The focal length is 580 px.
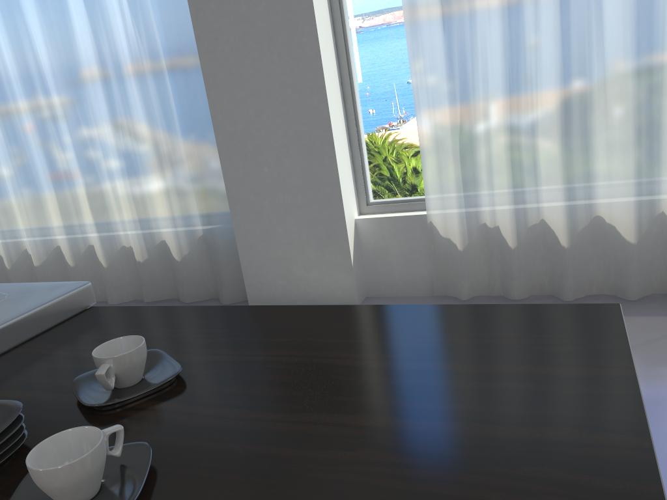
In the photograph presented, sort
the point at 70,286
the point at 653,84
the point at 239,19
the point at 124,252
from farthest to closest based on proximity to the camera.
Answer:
1. the point at 124,252
2. the point at 239,19
3. the point at 653,84
4. the point at 70,286

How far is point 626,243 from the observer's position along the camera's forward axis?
2.86 m

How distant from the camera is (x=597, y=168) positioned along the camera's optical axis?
287cm

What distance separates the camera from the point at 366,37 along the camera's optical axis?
10.6ft

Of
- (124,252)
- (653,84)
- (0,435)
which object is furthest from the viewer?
(124,252)

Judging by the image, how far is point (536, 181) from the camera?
2974mm

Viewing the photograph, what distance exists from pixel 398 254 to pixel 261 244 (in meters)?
0.84

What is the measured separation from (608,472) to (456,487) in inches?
5.7

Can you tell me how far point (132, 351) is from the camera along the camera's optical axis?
0.86 metres

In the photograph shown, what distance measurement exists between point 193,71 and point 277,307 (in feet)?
8.84

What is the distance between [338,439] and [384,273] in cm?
284

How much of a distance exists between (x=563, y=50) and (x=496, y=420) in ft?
8.18

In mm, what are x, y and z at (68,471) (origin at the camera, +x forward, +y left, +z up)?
(588, 270, -225)

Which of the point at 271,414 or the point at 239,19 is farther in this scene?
the point at 239,19

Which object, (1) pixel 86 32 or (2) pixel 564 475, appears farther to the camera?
(1) pixel 86 32

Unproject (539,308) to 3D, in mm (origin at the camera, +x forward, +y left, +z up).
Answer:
(939, -335, -96)

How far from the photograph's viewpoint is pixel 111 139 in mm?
3776

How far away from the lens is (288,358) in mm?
902

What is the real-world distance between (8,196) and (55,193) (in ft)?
1.81

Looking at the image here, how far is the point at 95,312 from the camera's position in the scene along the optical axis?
1276 mm

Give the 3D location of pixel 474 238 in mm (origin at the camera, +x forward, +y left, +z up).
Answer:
(3153, -770, 62)

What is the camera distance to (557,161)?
112 inches

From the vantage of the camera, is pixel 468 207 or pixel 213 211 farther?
pixel 213 211
